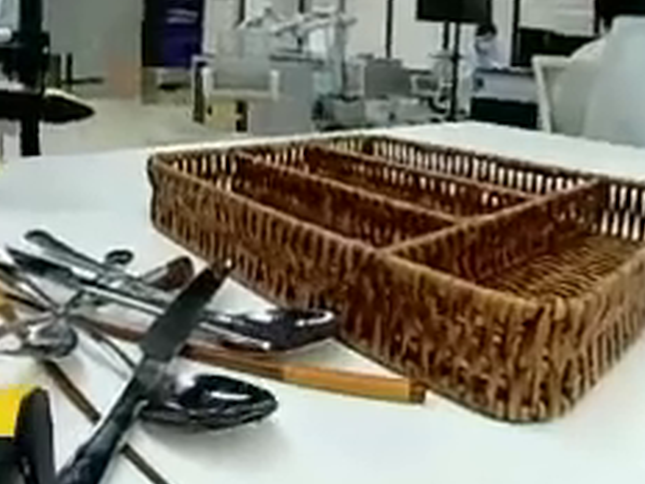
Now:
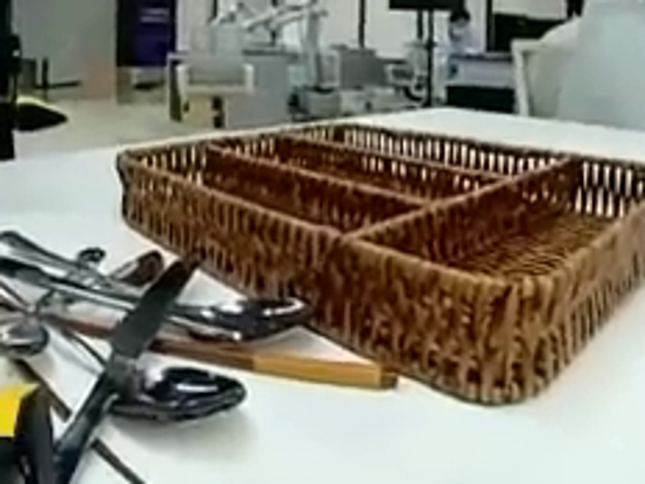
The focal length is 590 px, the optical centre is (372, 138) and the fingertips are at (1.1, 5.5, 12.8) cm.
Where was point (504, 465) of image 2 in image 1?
[529, 483]
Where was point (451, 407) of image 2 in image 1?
[479, 424]
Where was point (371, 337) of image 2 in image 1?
[400, 352]
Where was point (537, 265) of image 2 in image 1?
[564, 286]
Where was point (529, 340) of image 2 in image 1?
[557, 361]
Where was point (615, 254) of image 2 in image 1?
[643, 279]
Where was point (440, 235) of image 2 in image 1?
[470, 252]
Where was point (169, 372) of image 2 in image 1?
[201, 379]
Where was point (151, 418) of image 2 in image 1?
[182, 425]
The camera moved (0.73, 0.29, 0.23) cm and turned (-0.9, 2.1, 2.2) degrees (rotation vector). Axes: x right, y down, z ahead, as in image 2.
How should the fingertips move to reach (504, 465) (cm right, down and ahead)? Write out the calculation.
Same point in image 1: (529, 483)
Lens distortion: too large to triangulate
Depth by eye: about 17.4 cm
Right of the camera: about 4.5 cm
Down from the camera: about 11.1 cm
From the fingertips = (right, down, depth) - fingertips = (4.5, 11.1, 17.4) - (1.1, 5.5, 12.8) = (3.4, 5.6, 4.6) cm
Is that point where the fingertips would close? no
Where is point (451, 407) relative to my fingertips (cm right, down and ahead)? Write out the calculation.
Same point in image 1: (479, 424)
Lens distortion: too large to triangulate
Depth by eye: about 21.0 cm
Right of the camera: about 3.1 cm
Down from the camera: about 10.4 cm
From the fingertips = (right, down, depth) - fingertips = (3.1, 10.4, 21.0) - (1.1, 5.5, 12.8) = (2.0, 4.9, 8.2) cm
Is that point where the fingertips would close? no
